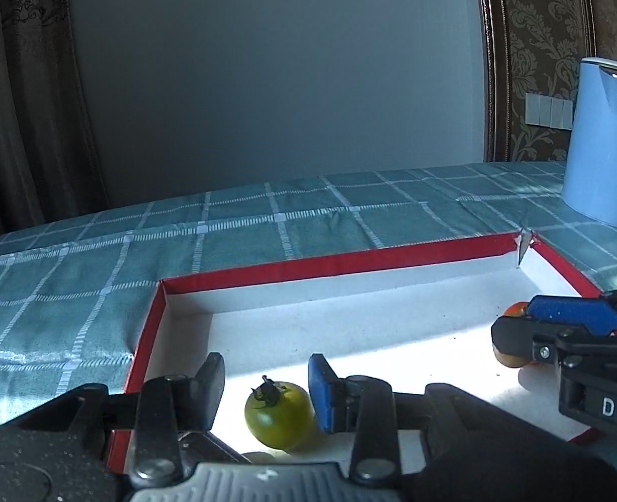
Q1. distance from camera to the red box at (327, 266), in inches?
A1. 11.1

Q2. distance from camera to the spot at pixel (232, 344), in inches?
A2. 9.6

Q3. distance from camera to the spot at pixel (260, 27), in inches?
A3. 36.1

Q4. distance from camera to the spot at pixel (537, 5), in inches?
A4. 28.7

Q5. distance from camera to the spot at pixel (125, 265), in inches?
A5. 14.1

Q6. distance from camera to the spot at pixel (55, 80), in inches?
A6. 34.8

